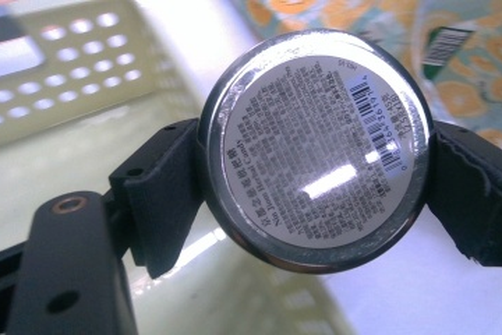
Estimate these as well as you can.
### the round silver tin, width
About 2.5 inches

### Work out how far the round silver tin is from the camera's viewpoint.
About 3.2 inches

